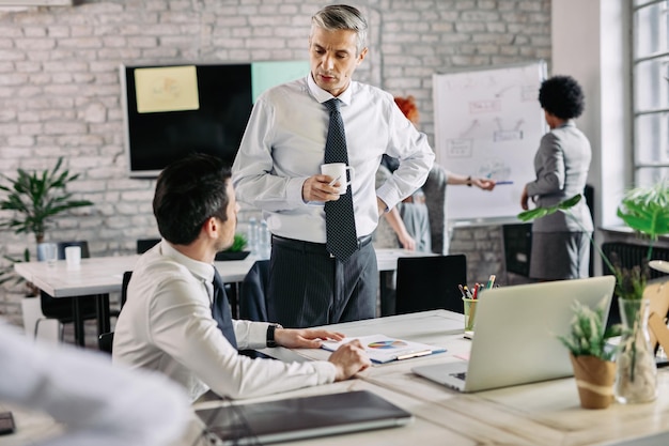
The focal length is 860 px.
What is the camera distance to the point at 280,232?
9.86ft

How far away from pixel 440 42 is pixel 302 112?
162 inches

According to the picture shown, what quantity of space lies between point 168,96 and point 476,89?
7.55 feet

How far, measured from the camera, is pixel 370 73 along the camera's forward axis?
22.2 feet

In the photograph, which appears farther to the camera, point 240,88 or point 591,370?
point 240,88

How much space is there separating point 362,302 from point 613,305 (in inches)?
33.1

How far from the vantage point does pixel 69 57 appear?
6.32m

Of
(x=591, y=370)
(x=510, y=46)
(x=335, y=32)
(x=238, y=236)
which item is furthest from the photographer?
(x=510, y=46)

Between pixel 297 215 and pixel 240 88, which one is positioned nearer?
pixel 297 215

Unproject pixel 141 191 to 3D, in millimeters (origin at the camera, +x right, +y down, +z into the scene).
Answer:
(-1443, -232, 6453)

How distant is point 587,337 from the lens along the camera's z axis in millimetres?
1640

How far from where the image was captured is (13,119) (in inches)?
247

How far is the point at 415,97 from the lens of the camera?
6820 mm

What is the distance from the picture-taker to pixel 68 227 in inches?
251

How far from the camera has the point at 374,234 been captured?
670 cm

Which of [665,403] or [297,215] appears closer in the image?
[665,403]

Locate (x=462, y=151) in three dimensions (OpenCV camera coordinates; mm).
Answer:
(961, -539, 6492)

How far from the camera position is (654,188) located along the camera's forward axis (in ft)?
6.58

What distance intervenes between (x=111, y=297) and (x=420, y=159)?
3.83 metres

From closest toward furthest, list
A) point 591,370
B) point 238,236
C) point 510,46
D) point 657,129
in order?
point 591,370
point 238,236
point 657,129
point 510,46

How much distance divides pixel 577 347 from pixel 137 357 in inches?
35.4

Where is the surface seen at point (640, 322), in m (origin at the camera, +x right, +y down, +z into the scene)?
(0.59, 0.19, 1.66)

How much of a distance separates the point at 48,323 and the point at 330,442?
179 inches
